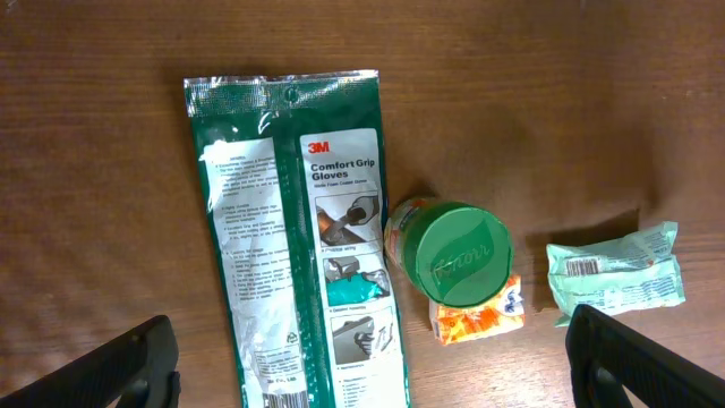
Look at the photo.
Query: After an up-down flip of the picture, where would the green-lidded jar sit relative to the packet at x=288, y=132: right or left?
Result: Right.
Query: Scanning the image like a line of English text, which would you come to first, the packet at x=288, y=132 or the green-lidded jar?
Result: The packet.
